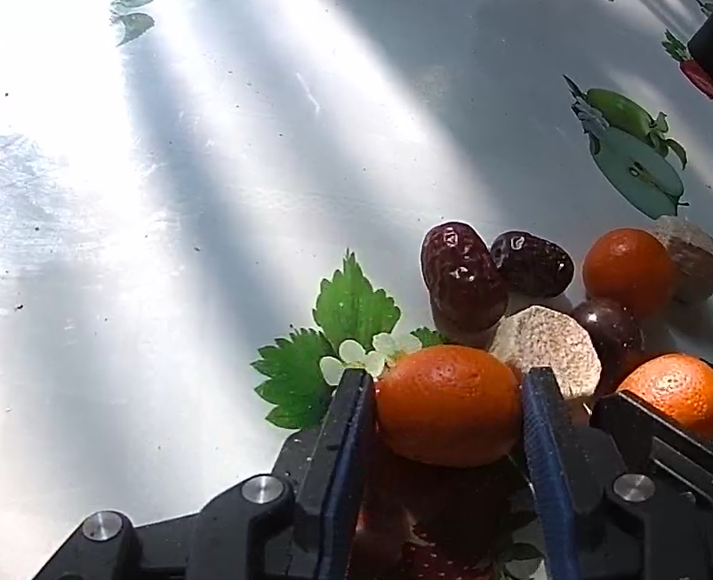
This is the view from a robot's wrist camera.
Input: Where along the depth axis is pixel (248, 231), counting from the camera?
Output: 151 mm
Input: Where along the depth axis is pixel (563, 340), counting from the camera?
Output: 128 mm
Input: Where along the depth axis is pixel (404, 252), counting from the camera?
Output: 162 mm
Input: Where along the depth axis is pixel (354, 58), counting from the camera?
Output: 203 mm
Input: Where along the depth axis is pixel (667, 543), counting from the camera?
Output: 60 mm
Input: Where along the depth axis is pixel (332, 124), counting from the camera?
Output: 181 mm
